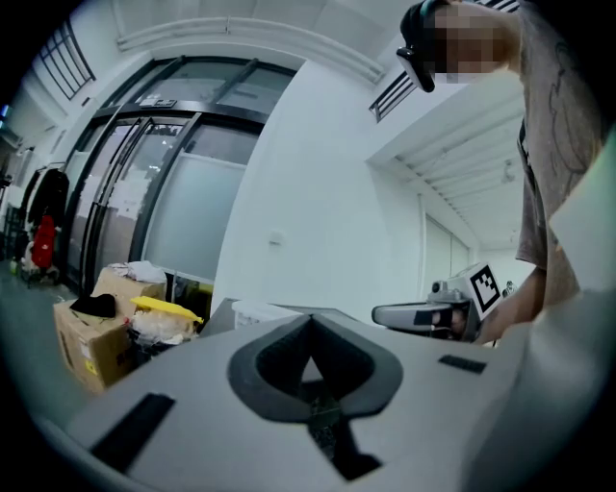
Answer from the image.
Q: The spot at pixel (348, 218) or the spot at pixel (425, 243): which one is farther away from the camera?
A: The spot at pixel (425, 243).
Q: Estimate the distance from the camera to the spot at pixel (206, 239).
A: 120 cm.
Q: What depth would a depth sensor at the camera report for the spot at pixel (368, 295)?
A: 133 cm.
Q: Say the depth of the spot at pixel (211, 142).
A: 128 cm.
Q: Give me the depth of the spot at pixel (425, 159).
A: 149 cm.
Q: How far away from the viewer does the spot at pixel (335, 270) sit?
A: 123 cm.
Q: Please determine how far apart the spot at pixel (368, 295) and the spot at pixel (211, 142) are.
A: 243 cm.
